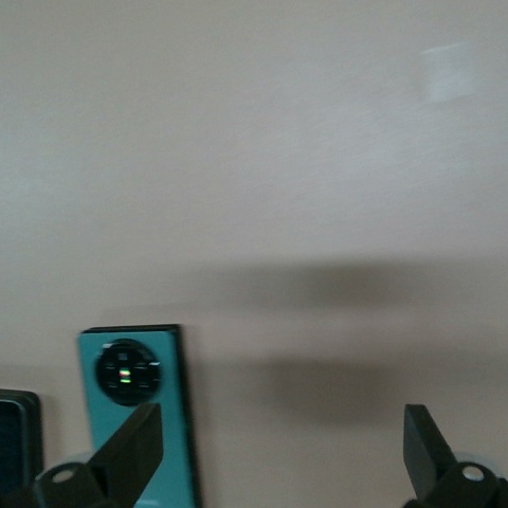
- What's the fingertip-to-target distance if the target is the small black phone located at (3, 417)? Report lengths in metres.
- 0.243 metres
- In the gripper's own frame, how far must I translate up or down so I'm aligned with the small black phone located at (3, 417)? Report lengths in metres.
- down: 0.060 metres
